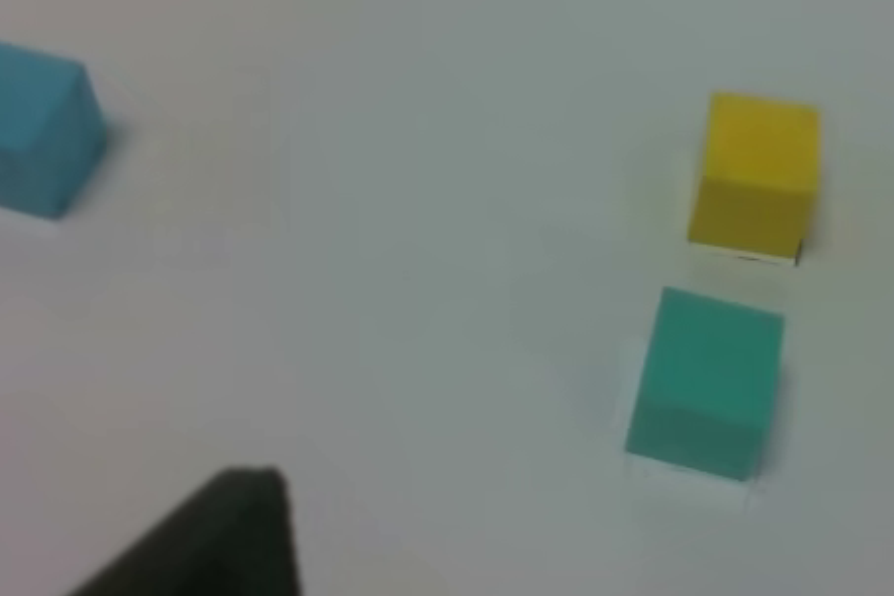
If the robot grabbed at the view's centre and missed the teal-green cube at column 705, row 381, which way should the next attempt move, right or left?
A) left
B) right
B
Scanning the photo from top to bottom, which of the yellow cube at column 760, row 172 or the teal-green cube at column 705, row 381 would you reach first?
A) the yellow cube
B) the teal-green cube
A
